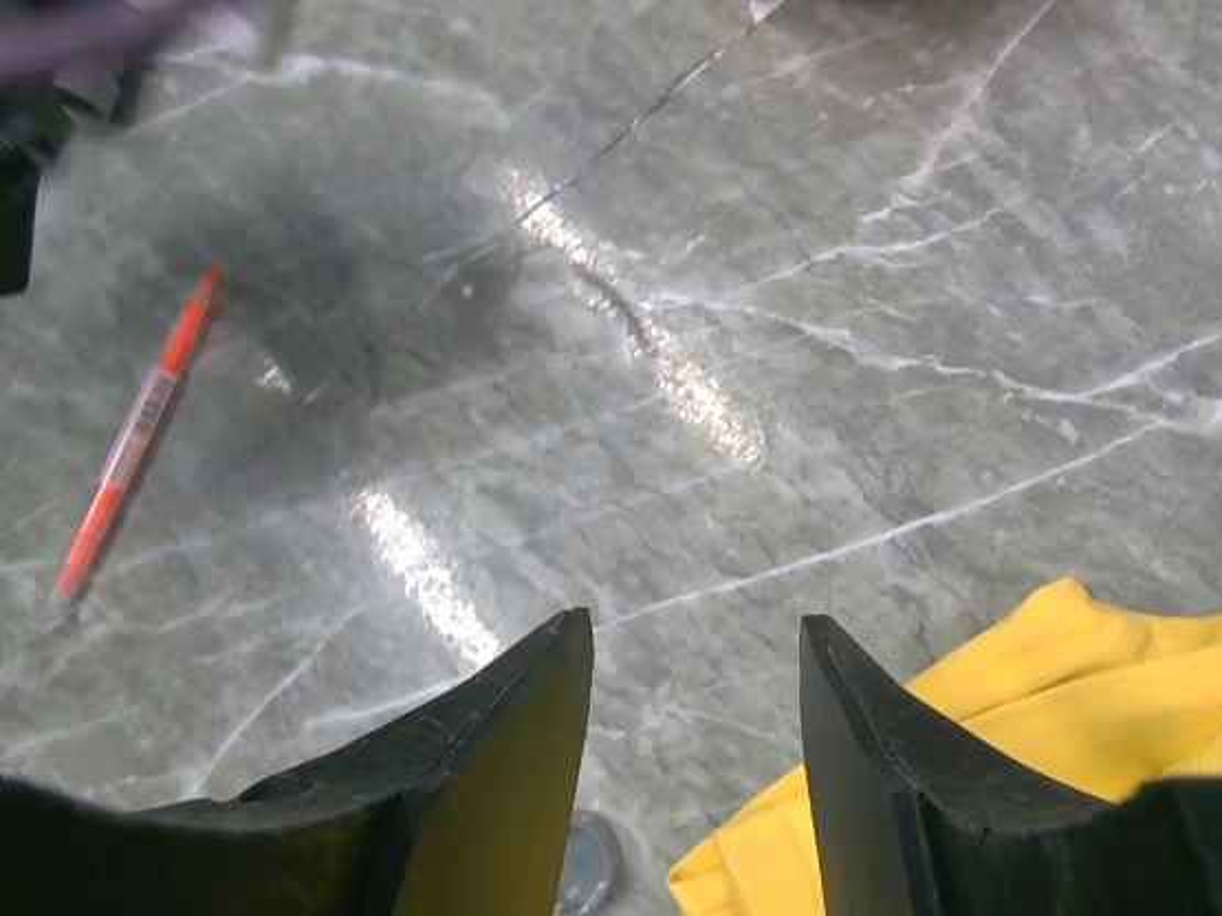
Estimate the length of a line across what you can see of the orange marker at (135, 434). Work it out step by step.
Actual span ≈ 14.1 cm
Opposite edges: (59, 597), (214, 268)
Span in the image = √((214 - 59)² + (597 - 268)²) = 364 px
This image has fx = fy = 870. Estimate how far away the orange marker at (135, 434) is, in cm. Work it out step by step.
Depth = focal length × actual span / span in the image = 870 × 14.1 / 364 = 33.7 cm
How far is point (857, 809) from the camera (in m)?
0.084
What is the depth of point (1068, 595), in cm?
28.6
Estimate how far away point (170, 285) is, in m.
0.342
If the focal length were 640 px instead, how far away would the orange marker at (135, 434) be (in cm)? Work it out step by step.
Depth = focal length × actual span / span in the image = 640 × 14.1 / 364 = 24.8 cm
